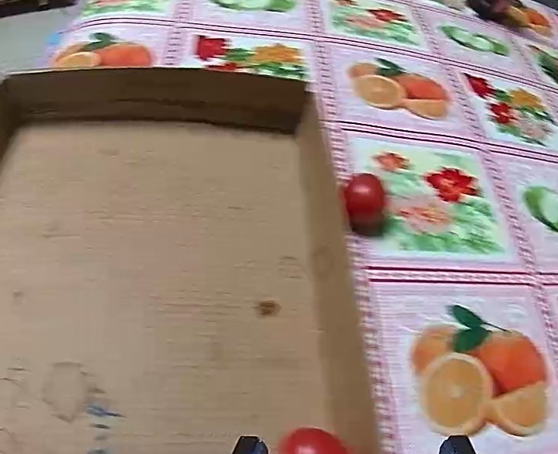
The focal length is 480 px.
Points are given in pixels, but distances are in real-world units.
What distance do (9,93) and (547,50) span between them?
1.906 ft

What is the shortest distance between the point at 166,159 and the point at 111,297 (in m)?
0.097

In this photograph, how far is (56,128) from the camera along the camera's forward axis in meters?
0.288

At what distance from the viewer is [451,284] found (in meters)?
0.270

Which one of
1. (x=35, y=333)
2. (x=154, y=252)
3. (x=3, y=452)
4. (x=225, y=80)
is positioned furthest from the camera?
(x=225, y=80)

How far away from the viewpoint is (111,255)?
240mm

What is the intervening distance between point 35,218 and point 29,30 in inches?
75.62

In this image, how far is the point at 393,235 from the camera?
11.23 inches

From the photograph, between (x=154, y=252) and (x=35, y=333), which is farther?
(x=154, y=252)

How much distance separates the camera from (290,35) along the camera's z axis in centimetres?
40.7

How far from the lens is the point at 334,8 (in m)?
0.457

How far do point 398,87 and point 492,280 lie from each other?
18.8 cm

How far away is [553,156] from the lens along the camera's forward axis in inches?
14.56

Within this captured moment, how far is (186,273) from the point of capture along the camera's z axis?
0.794 ft

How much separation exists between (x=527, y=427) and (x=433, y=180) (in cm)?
17.8

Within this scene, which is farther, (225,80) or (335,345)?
(225,80)

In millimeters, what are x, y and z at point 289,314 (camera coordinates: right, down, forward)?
(5, 44, 239)

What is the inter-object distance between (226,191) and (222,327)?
0.087 m

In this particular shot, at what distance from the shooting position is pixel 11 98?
271 mm

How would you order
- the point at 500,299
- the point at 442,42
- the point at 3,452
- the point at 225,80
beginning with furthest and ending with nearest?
the point at 442,42 > the point at 225,80 > the point at 500,299 > the point at 3,452

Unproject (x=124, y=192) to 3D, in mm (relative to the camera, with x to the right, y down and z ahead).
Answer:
(-89, -22, 266)

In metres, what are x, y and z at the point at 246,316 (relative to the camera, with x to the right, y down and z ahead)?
(-0.016, 0.044, 0.233)
